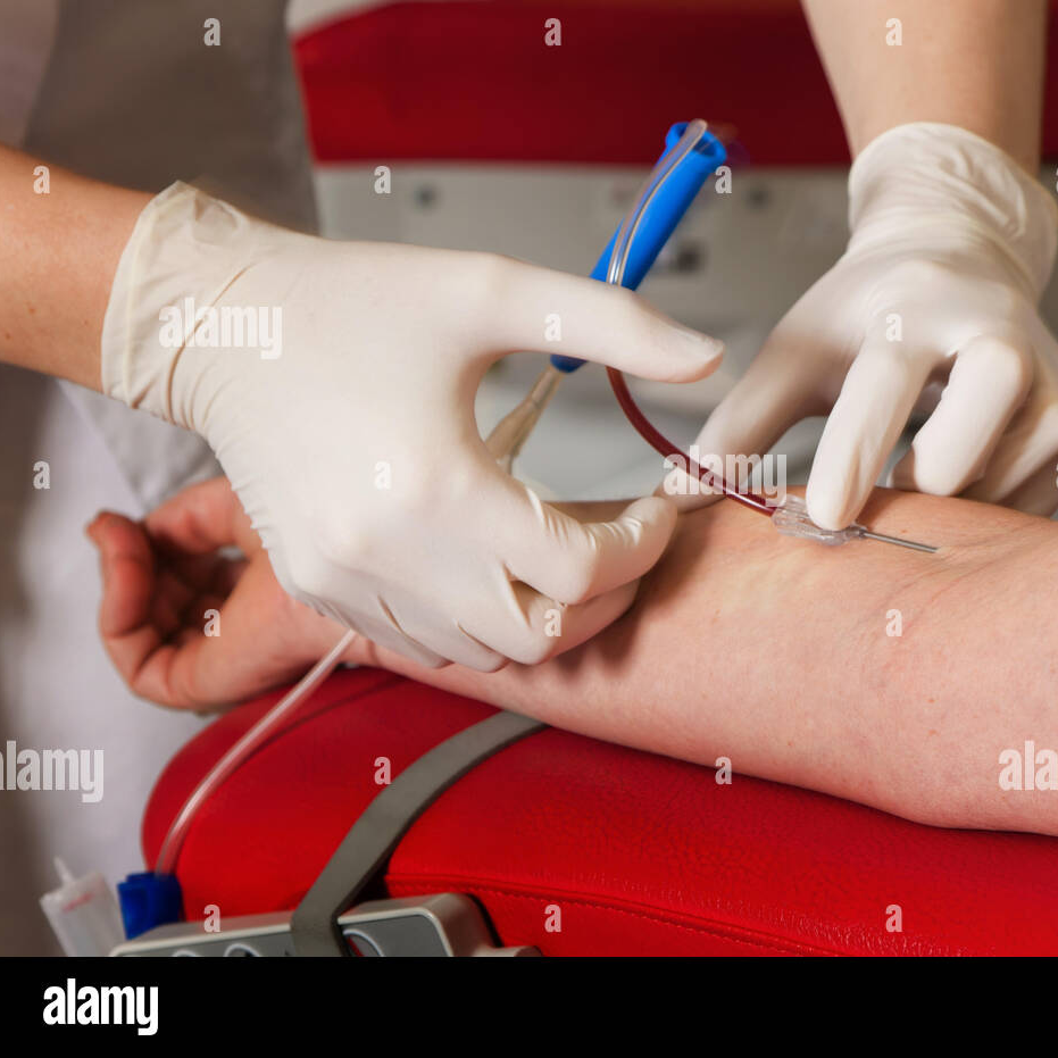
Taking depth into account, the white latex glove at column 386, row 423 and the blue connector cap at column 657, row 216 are 10.4cm apart.
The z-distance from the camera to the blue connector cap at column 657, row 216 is 53.0cm.
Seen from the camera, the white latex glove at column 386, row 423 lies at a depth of 52.6cm.
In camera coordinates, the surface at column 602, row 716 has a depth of 56.3cm.
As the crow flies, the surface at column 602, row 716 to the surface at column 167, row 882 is 15.9cm.
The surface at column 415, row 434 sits 52.4cm from the camera.
